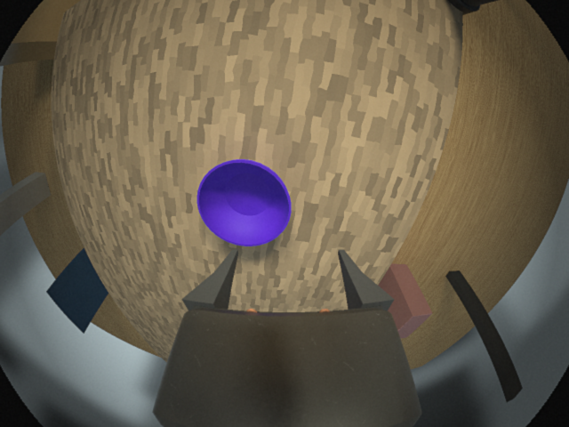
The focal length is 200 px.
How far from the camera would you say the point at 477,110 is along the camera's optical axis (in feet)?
2.311

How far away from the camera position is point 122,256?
35.3 centimetres

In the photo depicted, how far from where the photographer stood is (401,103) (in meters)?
0.199

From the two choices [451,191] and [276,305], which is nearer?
[276,305]

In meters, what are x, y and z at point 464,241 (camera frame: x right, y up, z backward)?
(1.520, -0.236, -1.198)

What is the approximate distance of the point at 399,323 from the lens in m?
0.979

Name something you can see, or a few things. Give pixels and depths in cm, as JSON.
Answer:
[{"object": "bowl", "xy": [244, 203], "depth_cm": 27.3}]

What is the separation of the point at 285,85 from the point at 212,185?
0.501 ft

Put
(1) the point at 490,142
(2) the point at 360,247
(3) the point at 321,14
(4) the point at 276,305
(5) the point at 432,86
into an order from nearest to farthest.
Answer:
(3) the point at 321,14 < (5) the point at 432,86 < (2) the point at 360,247 < (4) the point at 276,305 < (1) the point at 490,142

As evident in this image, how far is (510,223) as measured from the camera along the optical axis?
3.609 ft

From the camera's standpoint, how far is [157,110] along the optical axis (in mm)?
209

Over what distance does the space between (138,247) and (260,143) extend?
1.078 feet

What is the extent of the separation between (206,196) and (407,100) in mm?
292

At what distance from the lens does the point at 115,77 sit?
0.570ft

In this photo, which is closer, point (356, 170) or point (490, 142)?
point (356, 170)

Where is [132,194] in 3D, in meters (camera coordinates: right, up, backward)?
(-0.258, 0.033, -0.273)

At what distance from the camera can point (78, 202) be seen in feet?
0.927

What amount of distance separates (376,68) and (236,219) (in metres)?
0.275
